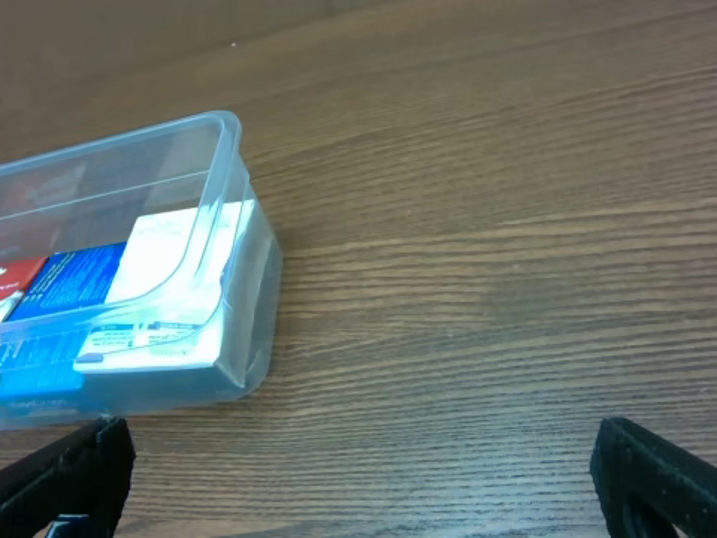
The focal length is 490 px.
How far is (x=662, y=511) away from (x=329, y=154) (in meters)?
0.342

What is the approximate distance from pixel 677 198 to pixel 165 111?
0.473 m

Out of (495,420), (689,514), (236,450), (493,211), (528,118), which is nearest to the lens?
(689,514)

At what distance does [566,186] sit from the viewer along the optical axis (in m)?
0.297

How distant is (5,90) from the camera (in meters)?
0.684

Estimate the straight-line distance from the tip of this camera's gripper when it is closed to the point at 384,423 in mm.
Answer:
141

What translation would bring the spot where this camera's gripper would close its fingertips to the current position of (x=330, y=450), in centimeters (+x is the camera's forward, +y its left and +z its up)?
(13.4, 1.2, -5.1)

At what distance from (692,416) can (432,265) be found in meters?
0.142

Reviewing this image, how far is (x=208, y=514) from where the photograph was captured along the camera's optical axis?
224 millimetres

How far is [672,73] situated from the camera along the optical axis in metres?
0.339

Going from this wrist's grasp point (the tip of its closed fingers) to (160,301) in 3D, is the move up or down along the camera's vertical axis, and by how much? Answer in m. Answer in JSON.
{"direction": "up", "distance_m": 0.020}

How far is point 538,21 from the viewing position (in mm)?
433

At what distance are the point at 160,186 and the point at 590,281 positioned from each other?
0.252 metres

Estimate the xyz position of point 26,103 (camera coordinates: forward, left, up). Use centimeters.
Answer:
(64.0, 44.5, 22.1)

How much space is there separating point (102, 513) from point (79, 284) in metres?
0.248

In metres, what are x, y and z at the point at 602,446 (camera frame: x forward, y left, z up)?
(0.091, -0.046, -0.033)

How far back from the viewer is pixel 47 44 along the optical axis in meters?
0.624

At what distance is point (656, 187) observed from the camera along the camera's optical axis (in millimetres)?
279

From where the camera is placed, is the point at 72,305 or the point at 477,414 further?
the point at 72,305

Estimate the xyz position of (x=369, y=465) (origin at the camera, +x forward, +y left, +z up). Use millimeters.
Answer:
(219, -5, -89)

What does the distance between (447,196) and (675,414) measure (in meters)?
0.176

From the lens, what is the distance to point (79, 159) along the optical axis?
0.284m

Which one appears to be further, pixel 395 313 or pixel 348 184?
pixel 348 184

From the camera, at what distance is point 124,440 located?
0.095 metres

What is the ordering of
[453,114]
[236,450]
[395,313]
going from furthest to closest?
[453,114], [395,313], [236,450]

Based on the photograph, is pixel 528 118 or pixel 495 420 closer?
pixel 495 420

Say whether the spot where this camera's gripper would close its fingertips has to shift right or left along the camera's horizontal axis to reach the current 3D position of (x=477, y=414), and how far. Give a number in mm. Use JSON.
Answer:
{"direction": "right", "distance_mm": 55}
